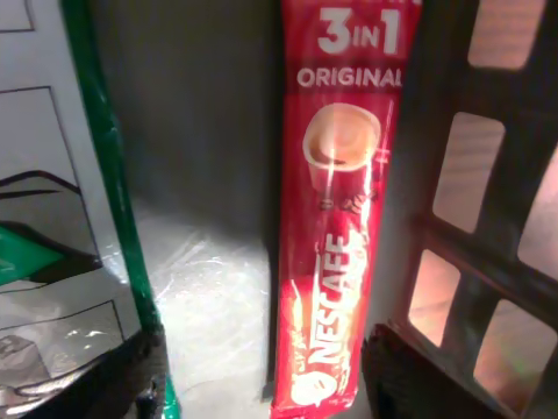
Taking 0.15 m as the threshold, is the point at x=466, y=198 beyond it from the camera? Yes or no? no
So how far is the point at x=403, y=384 from the point at x=384, y=79? Roughly is fine. 0.06 m
What's the camera's distance to the grey basket @ x=434, y=186? Roughly is fine. 0.10 m
Find the distance between the point at x=384, y=79 and the camera. Roughly is fine. 0.09 m
Work out how far the point at x=335, y=65 is from the camera's viewpoint. Roughly is fine. 0.08 m
I'm wondering how far the grey basket @ x=434, y=186 is from the point at x=466, y=198. Roughly is fine. 0.01 m
What distance is the point at x=464, y=171 from the camera at? Roughly is fine. 0.09 m
